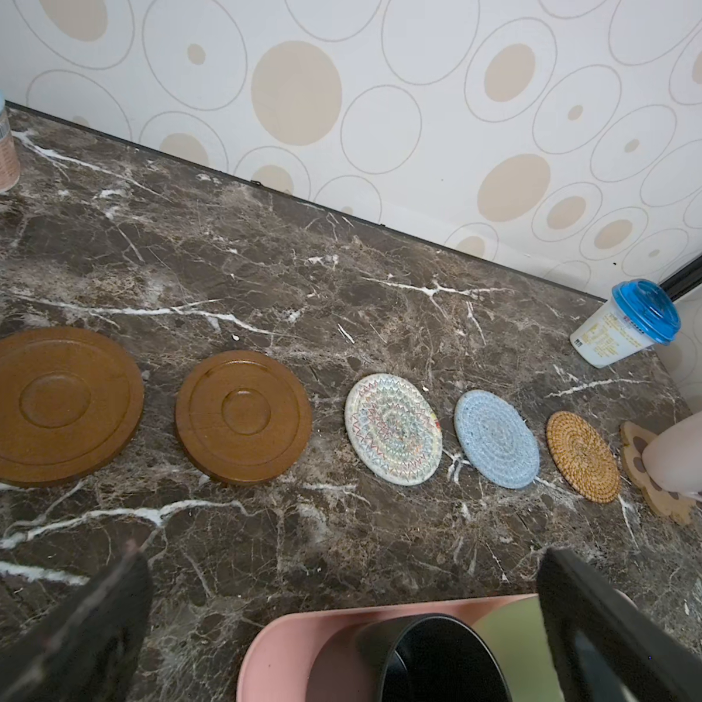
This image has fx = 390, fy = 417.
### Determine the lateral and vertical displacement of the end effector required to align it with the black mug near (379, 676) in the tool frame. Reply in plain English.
That's 16mm right and 122mm down.

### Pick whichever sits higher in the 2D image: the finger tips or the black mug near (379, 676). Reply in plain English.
In the 2D image, the finger tips appear higher than the black mug near (379, 676).

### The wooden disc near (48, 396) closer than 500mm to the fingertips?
Yes

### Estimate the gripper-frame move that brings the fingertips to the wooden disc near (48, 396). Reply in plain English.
Move the gripper 203mm left, 59mm down and 165mm forward.

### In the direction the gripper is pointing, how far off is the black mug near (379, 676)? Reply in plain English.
Around 37mm forward.

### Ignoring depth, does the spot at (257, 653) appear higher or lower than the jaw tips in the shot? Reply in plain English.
The spot at (257, 653) is lower in the shot.

